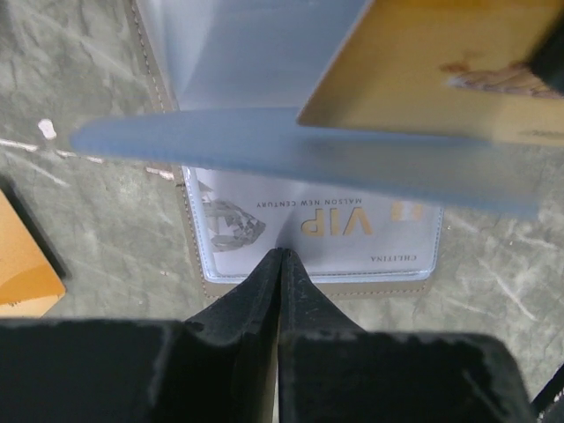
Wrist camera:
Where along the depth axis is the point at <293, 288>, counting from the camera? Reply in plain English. From the viewpoint of this photo, the point at <293, 288> is 0.099 m away.
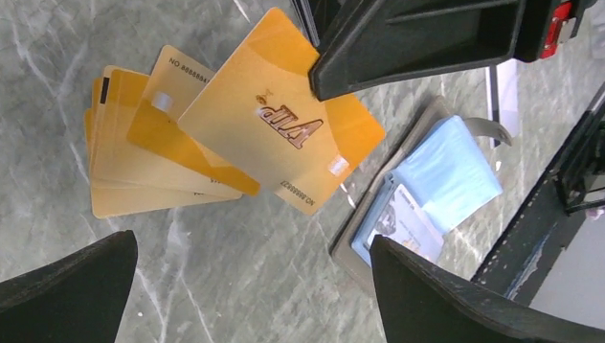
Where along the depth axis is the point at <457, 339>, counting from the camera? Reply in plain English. From the viewpoint of this photo, the point at <457, 339> is 0.083 m away.
